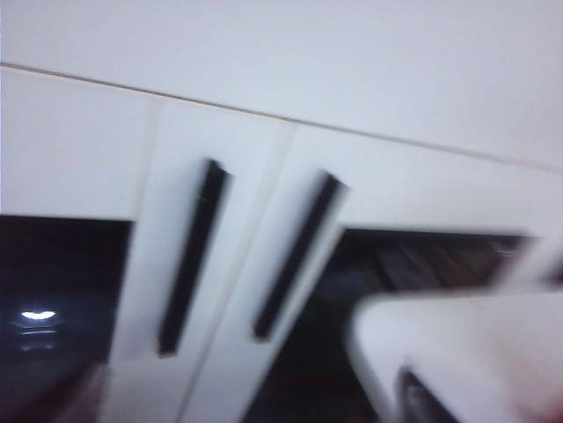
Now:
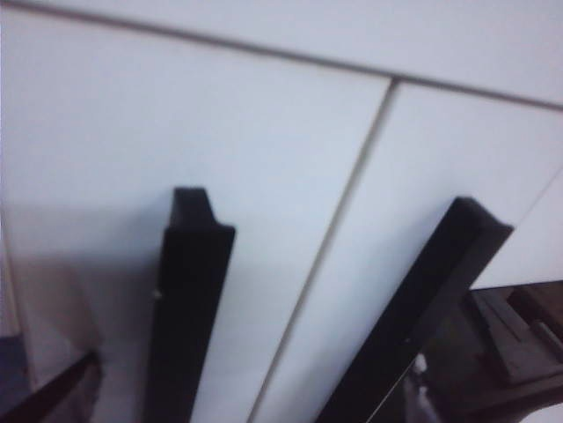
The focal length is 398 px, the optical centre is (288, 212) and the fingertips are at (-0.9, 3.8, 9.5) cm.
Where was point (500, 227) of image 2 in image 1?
[346, 187]
